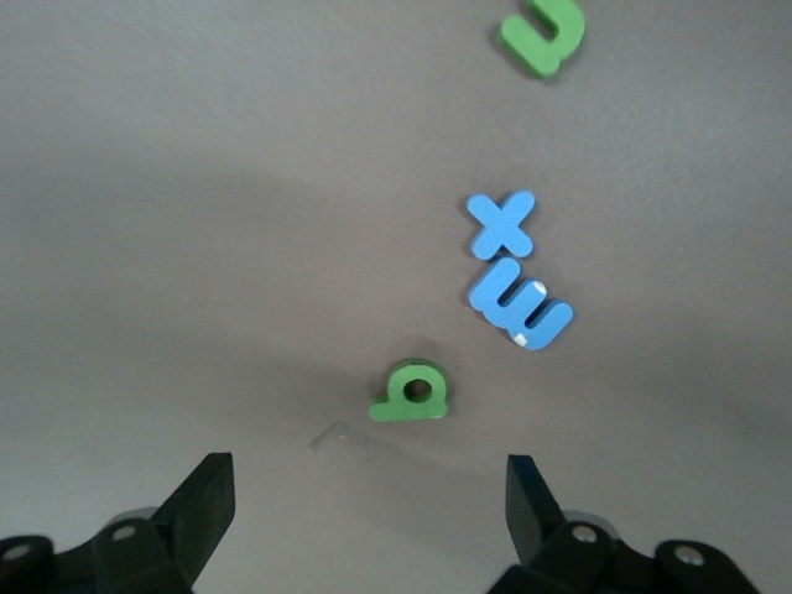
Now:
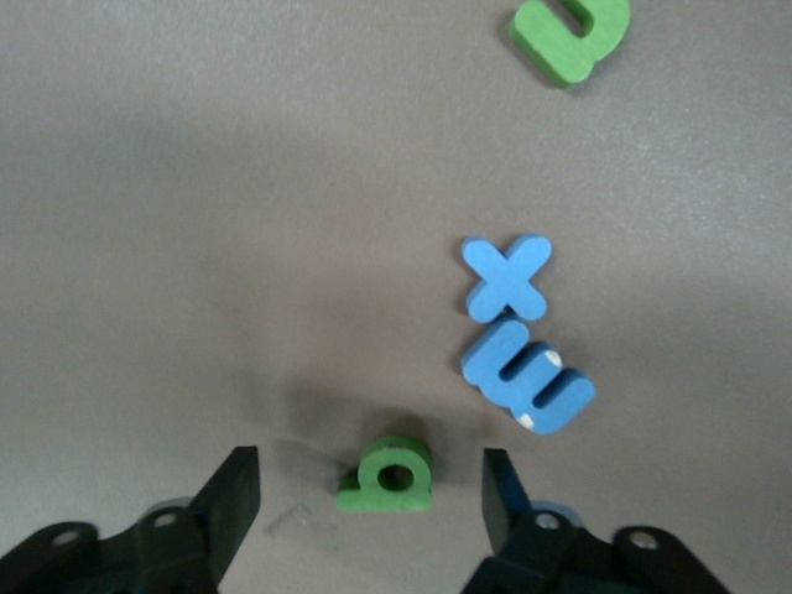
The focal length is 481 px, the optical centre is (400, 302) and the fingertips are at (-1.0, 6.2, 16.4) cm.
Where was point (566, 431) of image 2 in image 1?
[552, 346]
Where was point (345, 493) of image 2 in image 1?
[377, 405]
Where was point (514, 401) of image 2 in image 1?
[510, 323]
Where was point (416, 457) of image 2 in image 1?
[434, 372]
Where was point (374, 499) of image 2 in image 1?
[401, 409]
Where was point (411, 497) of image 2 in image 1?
[431, 407]
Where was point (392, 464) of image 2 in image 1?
[415, 379]
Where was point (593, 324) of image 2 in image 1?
[570, 260]
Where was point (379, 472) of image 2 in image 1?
[404, 386]
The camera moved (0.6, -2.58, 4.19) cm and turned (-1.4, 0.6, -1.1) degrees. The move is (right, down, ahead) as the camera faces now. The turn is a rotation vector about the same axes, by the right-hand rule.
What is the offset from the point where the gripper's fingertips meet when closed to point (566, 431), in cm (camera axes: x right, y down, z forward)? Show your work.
Same point in image 1: (552, 346)
Lens distortion: small
Corrected for the turn = (552, 346) rotated by (1.4, -0.6, 1.1) degrees = (545, 337)
Shift in y = 337 − 431 = -94 px
Pixels from centre = 337 − 302 = 35 px
Depth = (focal length × move down − pixels from centre × move ahead) / shift = (481 × (-2.58) − 35 × 4.19) / (-94) = (-1240.98 − 146.65) / (-94) = -1387.63 / (-94) = 14.8 cm
Right of the camera = (x − centre x) × depth / focal length = (566 − 400) × 14.8 / 481 = 5.1 cm
Down from the camera = (y − centre y) × depth / focal length = (431 − 302) × 14.8 / 481 = 4.0 cm
From the fingertips = (right, down, depth) − fingertips = (5.1, 4.0, 14.8) − (-1.0, 6.2, 16.4) = (6.1, -2.2, -1.6) cm
Between the fingers? no
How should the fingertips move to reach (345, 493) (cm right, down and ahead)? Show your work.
Same point in image 1: (377, 405)
Lens distortion: small
Corrected for the turn = (377, 405) rotated by (1.4, -0.6, 1.1) degrees = (370, 392)
Shift in y = 392 − 493 = -101 px
Pixels from centre = 392 − 302 = 90 px
Depth = (focal length × move down − pixels from centre × move ahead) / shift = (481 × (-2.58) − 90 × 4.19) / (-101) = (-1240.98 − 377.1) / (-101) = -1618.08 / (-101) = 16.0 cm
Right of the camera = (x − centre x) × depth / focal length = (345 − 400) × 16.0 / 481 = -1.8 cm
Down from the camera = (y − centre y) × depth / focal length = (493 − 302) × 16.0 / 481 = 6.4 cm
From the fingertips = (right, down, depth) − fingertips = (-1.8, 6.4, 16.0) − (-1.0, 6.2, 16.4) = (-0.8, 0.2, -0.4) cm
Between the fingers? yes
